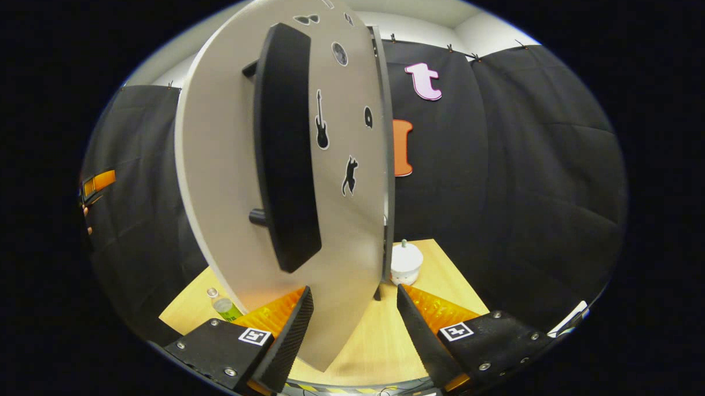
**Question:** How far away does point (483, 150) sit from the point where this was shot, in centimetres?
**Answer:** 25 cm

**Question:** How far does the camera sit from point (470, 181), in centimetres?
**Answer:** 26 cm

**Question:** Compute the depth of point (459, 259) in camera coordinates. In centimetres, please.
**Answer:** 30 cm

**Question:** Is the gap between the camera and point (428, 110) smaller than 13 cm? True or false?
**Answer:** false

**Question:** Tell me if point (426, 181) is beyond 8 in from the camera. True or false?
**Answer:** true

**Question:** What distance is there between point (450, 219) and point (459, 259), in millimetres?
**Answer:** 106 mm

